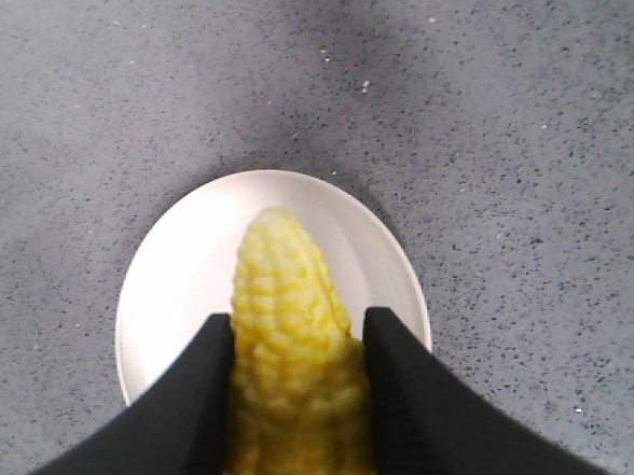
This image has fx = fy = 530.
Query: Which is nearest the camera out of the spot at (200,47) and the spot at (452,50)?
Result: Looking at the spot at (200,47) and the spot at (452,50), the camera sits closer to the spot at (452,50).
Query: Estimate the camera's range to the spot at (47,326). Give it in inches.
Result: From the lens, the spot at (47,326) is about 15.4in away.
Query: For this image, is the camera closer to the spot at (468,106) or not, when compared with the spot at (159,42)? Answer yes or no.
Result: Yes
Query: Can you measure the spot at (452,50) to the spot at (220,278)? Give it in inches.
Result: The real-world distance between the spot at (452,50) and the spot at (220,278) is approximately 7.9in.
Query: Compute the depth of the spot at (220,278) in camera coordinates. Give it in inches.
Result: The spot at (220,278) sits 13.6in from the camera.
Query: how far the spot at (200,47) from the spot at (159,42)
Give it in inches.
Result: The distance from the spot at (200,47) to the spot at (159,42) is 1.4in.
